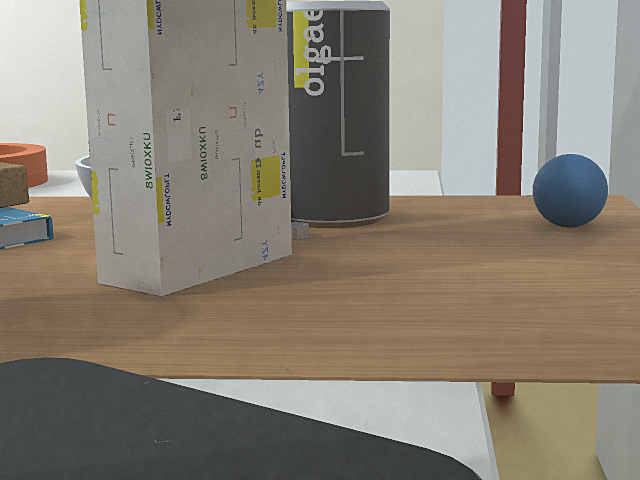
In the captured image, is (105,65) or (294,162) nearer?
(105,65)

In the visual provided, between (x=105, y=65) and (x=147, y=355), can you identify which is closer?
(x=147, y=355)

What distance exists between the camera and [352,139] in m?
0.523

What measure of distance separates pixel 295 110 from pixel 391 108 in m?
0.508

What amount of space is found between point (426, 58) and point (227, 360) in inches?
28.78

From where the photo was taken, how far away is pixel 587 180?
50.8 centimetres

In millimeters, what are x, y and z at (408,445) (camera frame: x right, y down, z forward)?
(22, 50, 238)

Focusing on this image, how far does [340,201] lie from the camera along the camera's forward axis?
52.9 cm

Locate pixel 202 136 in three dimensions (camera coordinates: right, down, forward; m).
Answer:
(-0.050, -0.044, 0.411)

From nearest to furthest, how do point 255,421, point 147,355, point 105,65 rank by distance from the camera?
point 255,421 < point 147,355 < point 105,65

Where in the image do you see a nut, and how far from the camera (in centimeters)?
(299, 231), 50.7 centimeters

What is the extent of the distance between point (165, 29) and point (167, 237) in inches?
3.31

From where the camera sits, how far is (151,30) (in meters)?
0.381

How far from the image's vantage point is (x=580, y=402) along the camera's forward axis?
236.1 centimetres

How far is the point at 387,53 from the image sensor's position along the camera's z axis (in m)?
0.533

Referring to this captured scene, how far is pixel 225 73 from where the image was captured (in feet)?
1.373

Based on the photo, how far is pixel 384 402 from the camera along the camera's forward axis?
29.1 centimetres

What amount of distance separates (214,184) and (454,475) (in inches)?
8.96
